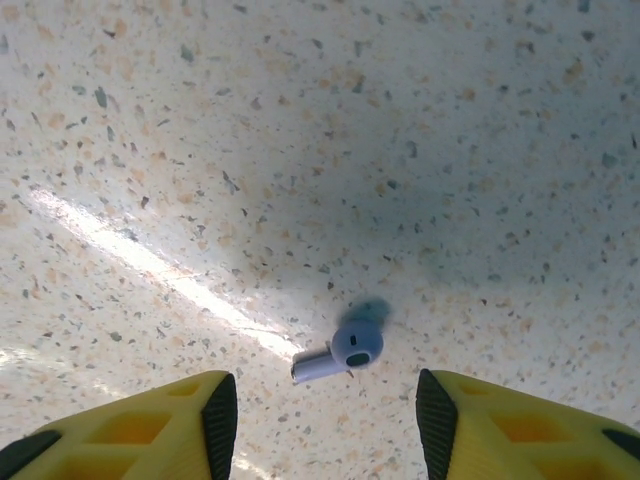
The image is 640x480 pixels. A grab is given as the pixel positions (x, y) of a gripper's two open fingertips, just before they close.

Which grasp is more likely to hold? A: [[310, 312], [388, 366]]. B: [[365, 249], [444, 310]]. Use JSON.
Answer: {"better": "A", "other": "misses"}

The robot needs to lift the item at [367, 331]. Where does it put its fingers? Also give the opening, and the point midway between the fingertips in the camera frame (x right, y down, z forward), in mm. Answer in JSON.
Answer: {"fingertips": [[351, 378], [357, 290]], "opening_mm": 31, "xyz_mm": [10, 28, 120]}

